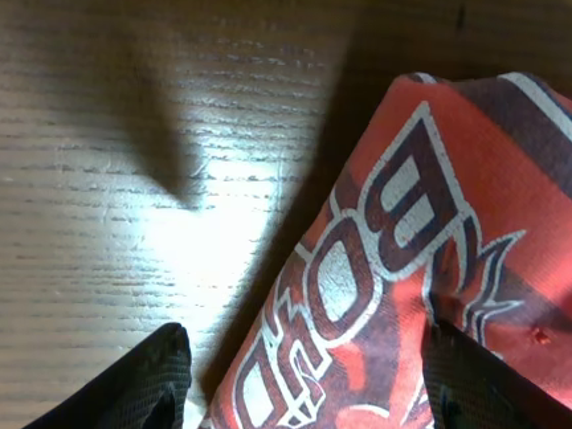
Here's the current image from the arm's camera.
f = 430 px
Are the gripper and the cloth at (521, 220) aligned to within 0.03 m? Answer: No.
